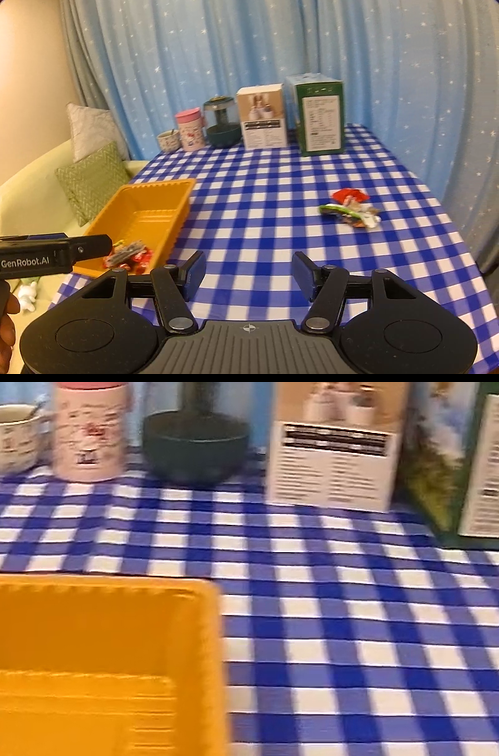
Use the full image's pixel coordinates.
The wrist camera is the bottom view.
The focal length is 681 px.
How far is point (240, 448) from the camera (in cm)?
72.7
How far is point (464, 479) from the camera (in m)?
0.626
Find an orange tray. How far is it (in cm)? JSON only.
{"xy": [214, 716], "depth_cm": 35.4}
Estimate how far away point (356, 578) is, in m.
0.600
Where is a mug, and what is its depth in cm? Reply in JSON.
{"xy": [6, 436], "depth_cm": 68.3}
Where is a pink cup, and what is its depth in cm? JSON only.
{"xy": [91, 415], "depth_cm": 68.0}
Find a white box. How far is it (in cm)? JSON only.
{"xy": [336, 415], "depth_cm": 66.0}
